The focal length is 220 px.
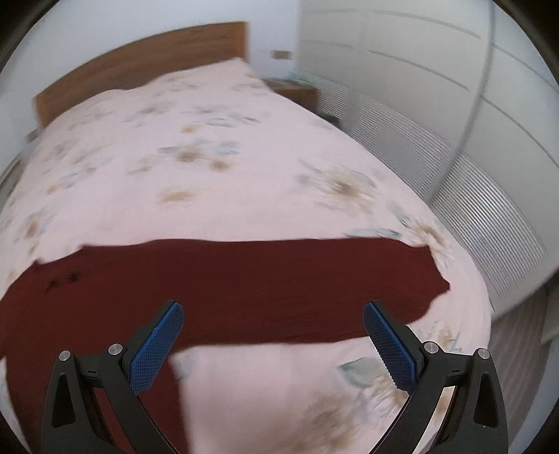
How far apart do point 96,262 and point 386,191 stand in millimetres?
567

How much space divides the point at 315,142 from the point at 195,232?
1.273ft

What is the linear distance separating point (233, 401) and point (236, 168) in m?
0.405

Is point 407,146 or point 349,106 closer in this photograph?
point 407,146

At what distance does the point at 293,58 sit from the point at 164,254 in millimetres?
2035

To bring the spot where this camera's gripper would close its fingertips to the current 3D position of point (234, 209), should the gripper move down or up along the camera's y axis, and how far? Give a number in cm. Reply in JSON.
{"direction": "up", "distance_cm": 8.4}

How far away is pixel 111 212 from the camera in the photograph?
1.126 ft

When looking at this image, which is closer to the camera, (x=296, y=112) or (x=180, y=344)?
(x=180, y=344)

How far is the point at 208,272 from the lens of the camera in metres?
0.267

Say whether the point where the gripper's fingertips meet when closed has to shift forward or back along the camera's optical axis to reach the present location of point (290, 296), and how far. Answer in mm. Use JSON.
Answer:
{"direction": "forward", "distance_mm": 126}

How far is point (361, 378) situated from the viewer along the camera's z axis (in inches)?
7.78

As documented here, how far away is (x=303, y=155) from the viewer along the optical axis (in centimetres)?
47.1

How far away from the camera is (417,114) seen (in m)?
0.754

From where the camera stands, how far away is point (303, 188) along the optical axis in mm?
391

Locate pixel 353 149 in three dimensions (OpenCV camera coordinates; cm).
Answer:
(20.8, -23.6, 51.2)

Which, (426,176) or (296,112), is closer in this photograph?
(296,112)

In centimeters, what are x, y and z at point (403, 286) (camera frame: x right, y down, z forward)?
(18.6, 7.1, 26.9)

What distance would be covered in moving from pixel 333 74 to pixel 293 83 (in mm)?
367

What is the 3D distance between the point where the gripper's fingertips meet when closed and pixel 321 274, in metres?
0.159

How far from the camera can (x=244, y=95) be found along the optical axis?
2.652 feet

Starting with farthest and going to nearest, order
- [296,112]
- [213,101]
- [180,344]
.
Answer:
[213,101] > [296,112] > [180,344]

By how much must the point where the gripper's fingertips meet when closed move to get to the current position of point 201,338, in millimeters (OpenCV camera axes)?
(-86, 78, 88)

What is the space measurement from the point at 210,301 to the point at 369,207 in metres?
0.314

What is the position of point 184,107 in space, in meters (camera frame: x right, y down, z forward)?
(-0.381, -0.549, 0.723)

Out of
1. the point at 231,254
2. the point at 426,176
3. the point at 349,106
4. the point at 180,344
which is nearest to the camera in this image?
the point at 180,344

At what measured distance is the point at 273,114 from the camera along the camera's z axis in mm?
646

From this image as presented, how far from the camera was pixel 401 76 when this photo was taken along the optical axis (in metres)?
0.725
